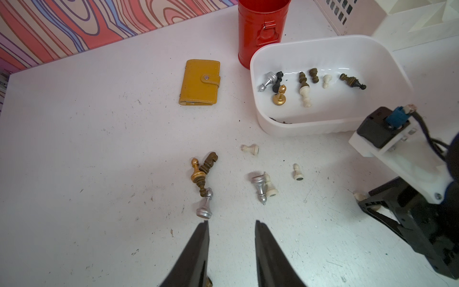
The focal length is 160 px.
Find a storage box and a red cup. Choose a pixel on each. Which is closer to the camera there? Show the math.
Storage box: pixel (310, 127), depth ≈ 24.4 cm
Red cup: pixel (258, 24), depth ≈ 27.7 cm
Compare the depths: 24.4 < 27.7
Closer: storage box
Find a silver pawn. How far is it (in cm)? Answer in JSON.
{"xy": [204, 207], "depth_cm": 24.8}
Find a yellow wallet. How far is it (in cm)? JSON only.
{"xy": [201, 82], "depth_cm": 33.9}
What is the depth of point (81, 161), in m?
0.309
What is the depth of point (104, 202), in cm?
27.7
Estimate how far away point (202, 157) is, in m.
0.297
